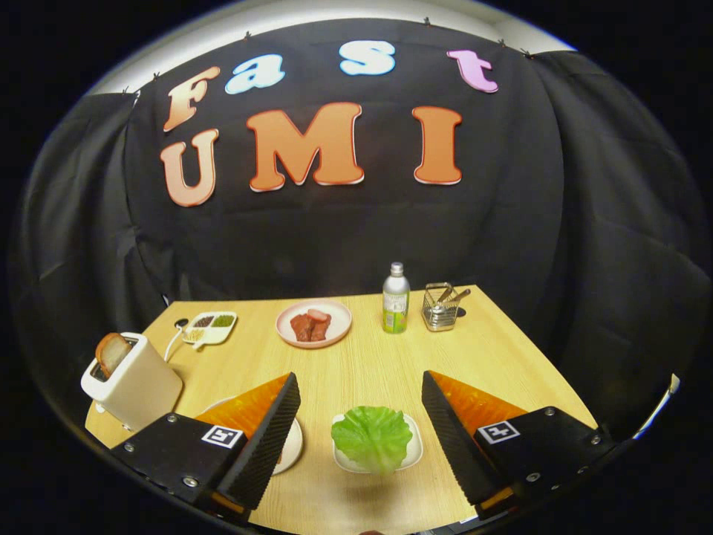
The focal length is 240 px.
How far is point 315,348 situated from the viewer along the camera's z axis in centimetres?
56.9

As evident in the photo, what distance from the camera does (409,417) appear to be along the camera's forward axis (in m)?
0.344

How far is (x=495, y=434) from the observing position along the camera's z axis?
0.186 ft

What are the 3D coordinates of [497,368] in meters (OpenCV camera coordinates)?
(0.311, 0.250, 0.427)

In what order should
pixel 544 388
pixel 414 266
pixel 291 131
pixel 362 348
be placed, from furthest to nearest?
pixel 414 266, pixel 291 131, pixel 362 348, pixel 544 388

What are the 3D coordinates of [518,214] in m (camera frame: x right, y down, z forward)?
(0.581, -0.228, 0.724)

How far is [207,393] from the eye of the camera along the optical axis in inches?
15.38

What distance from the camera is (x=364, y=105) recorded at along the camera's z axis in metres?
0.602

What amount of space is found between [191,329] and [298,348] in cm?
37.5

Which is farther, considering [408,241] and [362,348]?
[408,241]

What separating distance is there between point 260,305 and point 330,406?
0.539 m

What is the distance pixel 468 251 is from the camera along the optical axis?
0.801 meters

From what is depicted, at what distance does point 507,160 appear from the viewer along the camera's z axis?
25.77 inches

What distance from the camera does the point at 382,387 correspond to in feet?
1.407

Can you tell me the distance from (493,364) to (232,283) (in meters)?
0.970

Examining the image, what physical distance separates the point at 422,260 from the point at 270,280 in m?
0.571

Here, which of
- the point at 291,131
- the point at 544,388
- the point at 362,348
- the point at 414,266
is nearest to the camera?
the point at 544,388

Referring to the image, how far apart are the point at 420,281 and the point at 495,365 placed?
465 mm

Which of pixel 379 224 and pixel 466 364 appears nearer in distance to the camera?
pixel 466 364

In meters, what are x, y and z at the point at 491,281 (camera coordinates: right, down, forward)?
(0.519, 0.059, 0.838)

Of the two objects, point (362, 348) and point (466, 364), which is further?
point (362, 348)

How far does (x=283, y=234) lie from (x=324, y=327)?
401mm

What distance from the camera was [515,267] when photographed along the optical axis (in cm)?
79.9
